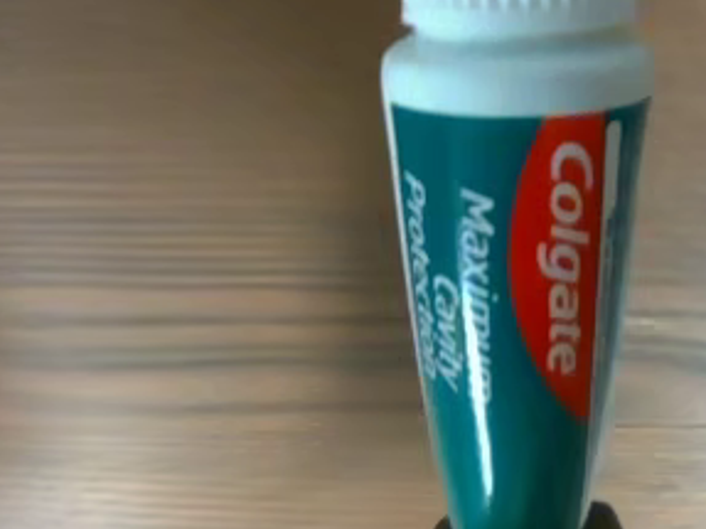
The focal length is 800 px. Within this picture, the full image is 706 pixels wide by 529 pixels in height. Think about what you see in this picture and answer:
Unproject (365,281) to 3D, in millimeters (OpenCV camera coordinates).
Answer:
(3, 3, 156)

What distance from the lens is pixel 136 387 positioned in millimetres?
181

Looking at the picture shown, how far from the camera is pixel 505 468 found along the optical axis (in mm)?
68

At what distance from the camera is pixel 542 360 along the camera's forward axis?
2.52 inches

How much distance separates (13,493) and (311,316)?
0.093 metres

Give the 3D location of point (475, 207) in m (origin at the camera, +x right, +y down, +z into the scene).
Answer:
(0.010, -0.004, 0.062)

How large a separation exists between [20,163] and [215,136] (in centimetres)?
4.2

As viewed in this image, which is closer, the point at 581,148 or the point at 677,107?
the point at 581,148

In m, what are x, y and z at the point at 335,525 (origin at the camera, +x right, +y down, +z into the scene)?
(-0.003, 0.057, 0.179)

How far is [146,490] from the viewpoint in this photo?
0.191 m

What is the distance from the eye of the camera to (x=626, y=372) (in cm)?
14.6

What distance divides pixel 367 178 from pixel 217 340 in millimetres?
49

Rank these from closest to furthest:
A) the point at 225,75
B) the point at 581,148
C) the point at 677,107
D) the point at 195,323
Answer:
the point at 581,148
the point at 677,107
the point at 225,75
the point at 195,323

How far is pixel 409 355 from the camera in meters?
0.158

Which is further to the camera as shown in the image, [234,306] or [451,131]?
[234,306]

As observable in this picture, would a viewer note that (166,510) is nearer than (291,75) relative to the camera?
No

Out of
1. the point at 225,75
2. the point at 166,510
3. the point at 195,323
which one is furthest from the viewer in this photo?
the point at 166,510

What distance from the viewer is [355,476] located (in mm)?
172

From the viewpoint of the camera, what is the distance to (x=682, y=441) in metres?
0.147

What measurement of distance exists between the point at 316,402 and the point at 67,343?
5.6 cm

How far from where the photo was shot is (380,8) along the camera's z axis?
137 millimetres

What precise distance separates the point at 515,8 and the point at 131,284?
12.7cm
